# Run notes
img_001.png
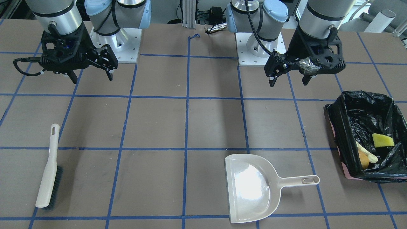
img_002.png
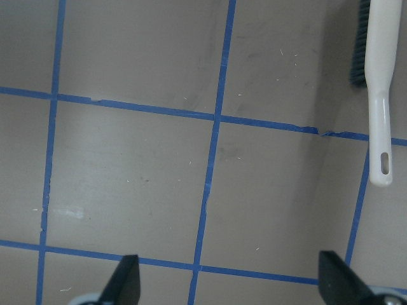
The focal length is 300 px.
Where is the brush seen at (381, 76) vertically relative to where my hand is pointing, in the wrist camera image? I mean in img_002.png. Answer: Nudge it 13.4 cm up.
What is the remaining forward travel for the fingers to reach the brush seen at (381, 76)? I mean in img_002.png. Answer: 24.1 cm or so.
